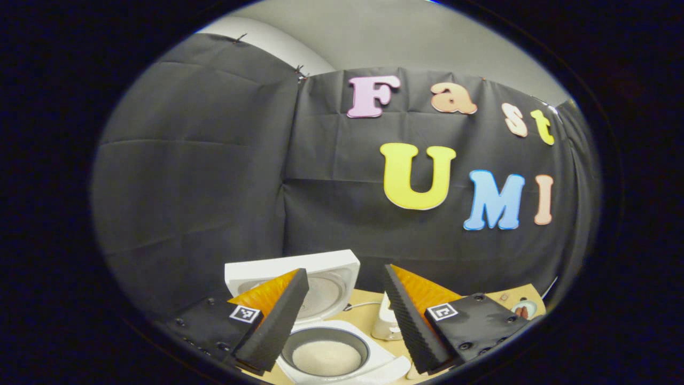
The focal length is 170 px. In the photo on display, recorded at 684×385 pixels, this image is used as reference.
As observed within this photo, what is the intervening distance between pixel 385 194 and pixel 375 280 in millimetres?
530

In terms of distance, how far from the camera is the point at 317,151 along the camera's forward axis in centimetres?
87.7

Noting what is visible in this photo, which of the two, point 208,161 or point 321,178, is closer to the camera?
point 208,161

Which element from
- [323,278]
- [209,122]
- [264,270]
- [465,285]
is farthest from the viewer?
[465,285]

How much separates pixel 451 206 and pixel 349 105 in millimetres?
787

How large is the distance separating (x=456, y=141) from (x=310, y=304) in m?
0.91

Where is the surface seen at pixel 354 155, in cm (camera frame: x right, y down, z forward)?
(5.7, -22.2, 81.6)

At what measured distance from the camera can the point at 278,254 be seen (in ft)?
2.98

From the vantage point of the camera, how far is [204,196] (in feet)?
1.75

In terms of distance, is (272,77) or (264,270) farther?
(272,77)

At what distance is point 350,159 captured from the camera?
0.82 meters

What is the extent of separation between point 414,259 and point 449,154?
1.960ft

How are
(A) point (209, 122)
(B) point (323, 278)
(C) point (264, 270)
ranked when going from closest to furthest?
(C) point (264, 270) < (B) point (323, 278) < (A) point (209, 122)

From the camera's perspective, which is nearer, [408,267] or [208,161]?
[208,161]

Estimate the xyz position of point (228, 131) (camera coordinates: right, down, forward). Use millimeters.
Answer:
(-516, -327, 591)

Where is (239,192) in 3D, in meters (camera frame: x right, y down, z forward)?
(-0.480, -0.012, 0.690)

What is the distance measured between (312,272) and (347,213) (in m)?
0.61

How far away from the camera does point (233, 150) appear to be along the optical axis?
637 mm

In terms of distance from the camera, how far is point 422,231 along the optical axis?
71.8cm

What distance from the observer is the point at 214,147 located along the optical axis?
1.800 ft

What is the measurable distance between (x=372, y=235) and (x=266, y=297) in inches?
29.90

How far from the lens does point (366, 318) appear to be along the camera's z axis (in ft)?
1.71

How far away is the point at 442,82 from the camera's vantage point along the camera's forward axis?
626mm
